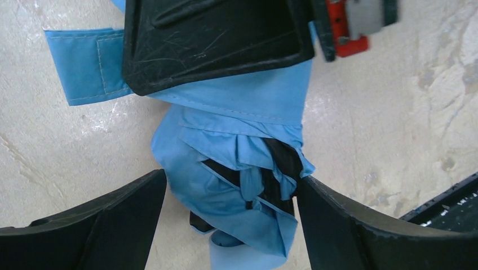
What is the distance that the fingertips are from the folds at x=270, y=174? 3.2 cm.
